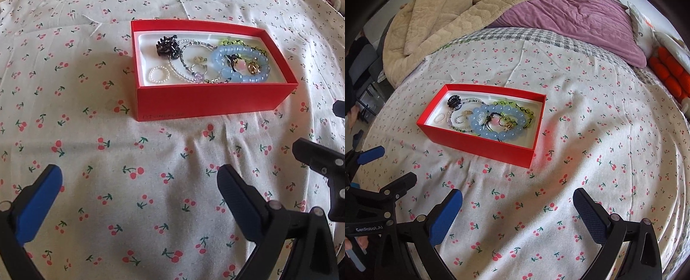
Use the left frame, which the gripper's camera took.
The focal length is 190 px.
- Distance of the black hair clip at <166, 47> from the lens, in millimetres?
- 161 millimetres
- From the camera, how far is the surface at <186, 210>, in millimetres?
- 161 millimetres
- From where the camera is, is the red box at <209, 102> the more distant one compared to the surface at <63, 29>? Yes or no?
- no
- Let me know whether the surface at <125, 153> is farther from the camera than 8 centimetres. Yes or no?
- yes
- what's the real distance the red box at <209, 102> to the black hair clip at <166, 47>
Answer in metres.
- 0.07 metres
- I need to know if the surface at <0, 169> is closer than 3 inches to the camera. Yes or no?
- no
